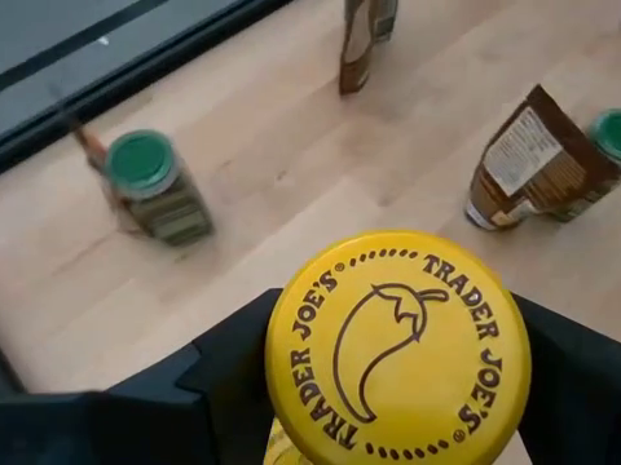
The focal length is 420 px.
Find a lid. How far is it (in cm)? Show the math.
Location: (397, 362)
Opposite edges: (265, 348), (528, 346)
Apparent size = sqrt((528 - 265)^2 + (348 - 346)^2) = 263 px
Physical size: about 4.8 cm
Depth = focal length * physical size / apparent size = 420 * 4.8 / 263 = 7.7 cm
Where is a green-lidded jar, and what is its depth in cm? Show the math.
Location: (148, 176)
Opposite edges: (126, 207), (186, 172)
Apparent size = sqrt((186 - 126)^2 + (207 - 172)^2) = 69 px
Physical size: about 4.7 cm
Depth = focal length * physical size / apparent size = 420 * 4.7 / 69 = 28.6 cm
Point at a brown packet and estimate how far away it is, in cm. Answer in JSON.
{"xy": [545, 165], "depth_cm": 30.0}
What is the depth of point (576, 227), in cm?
38.4
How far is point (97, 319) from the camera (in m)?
0.331
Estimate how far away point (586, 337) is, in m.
0.074
